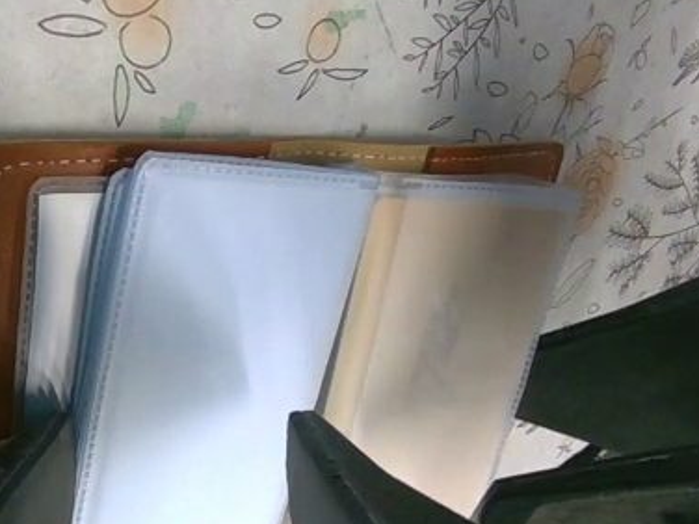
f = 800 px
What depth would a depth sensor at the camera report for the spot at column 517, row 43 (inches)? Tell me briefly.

Somewhere near 7.8 in.

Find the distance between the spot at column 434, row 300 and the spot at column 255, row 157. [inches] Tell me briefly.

Somewhere around 2.3 in.

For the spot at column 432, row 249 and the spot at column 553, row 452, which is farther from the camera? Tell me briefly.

The spot at column 553, row 452 is farther.

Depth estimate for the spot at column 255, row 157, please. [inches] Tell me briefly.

Estimated at 6.1 in.

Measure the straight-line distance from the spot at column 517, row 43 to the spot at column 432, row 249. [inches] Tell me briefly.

2.1 in or so.

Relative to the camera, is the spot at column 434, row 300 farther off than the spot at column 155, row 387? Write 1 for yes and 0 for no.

1

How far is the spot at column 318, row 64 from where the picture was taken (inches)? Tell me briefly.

Close to 6.3 in.

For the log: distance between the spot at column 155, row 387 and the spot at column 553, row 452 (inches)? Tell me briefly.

roughly 7.7 in

